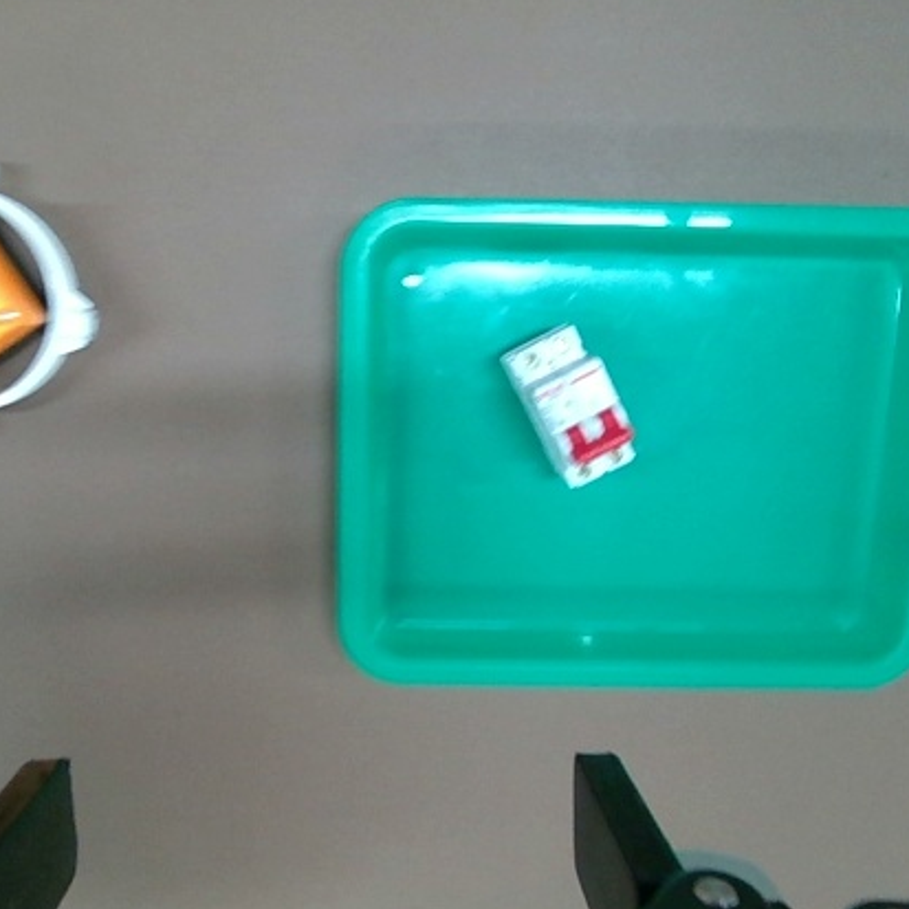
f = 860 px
For the TCP to aim directly at the breaker at pixel x=571, y=410, the required in-plane correction is 10.5 centimeters to the right and 5.5 centimeters up.
Projected onto the approach axis, the distance from the fingertips to the breaker at pixel x=571, y=410 comes to 25.3 centimeters.
